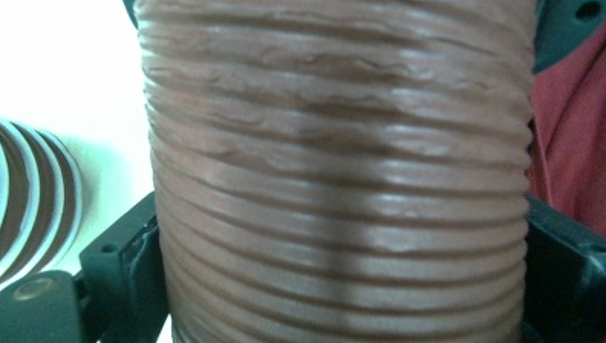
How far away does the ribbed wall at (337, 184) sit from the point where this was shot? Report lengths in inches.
1.8 inches

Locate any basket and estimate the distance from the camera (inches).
This photo doesn't show any basket.

